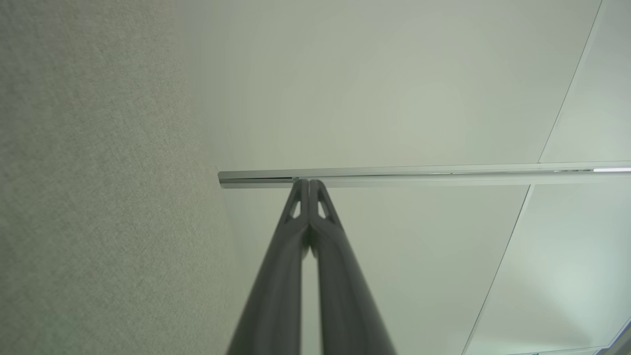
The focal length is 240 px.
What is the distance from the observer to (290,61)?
0.540m

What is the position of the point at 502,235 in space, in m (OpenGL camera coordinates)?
(0.581, -0.204, -0.731)

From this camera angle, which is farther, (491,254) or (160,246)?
(491,254)

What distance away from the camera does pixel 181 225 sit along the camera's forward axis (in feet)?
0.905

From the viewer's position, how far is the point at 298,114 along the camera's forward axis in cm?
58.7

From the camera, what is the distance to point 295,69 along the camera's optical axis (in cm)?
54.6

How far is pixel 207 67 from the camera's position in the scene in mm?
551

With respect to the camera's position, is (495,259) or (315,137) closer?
(315,137)

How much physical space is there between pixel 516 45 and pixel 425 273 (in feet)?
2.221

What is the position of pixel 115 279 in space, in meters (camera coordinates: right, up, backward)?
(-0.155, -0.085, -0.181)

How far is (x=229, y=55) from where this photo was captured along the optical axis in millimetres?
539

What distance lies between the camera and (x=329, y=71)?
54.7 centimetres

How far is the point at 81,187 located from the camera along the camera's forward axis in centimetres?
15.8

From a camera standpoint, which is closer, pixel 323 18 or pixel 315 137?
pixel 323 18

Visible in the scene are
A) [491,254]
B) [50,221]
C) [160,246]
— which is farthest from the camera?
[491,254]

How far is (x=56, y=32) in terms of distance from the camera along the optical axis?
142 millimetres

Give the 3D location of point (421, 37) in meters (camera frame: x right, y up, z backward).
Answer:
(0.230, 0.288, -0.512)

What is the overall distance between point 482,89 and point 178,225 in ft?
2.172

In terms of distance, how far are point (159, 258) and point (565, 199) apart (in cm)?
99.1

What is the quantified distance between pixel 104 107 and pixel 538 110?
0.813 metres

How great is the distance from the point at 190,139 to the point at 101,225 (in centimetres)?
16.4

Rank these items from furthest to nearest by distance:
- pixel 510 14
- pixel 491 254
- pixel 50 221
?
pixel 491 254 → pixel 510 14 → pixel 50 221

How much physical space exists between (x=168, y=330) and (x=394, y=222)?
0.613 meters
